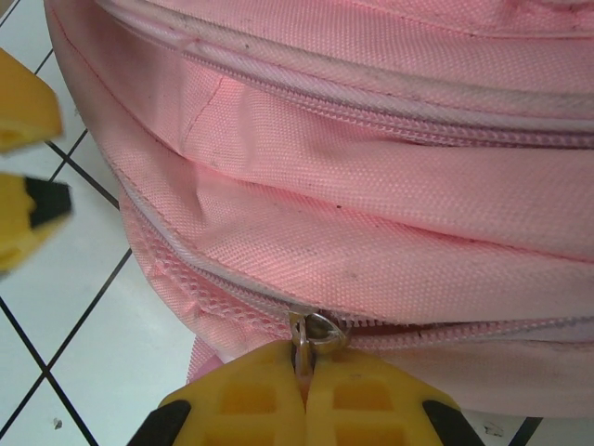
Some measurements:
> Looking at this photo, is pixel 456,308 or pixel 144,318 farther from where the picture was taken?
pixel 144,318
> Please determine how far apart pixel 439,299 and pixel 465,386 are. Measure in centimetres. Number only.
4.2
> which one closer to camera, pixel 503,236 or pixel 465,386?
pixel 503,236
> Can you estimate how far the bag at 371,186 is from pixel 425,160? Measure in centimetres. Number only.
1.5
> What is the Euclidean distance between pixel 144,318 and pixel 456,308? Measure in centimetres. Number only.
16.6
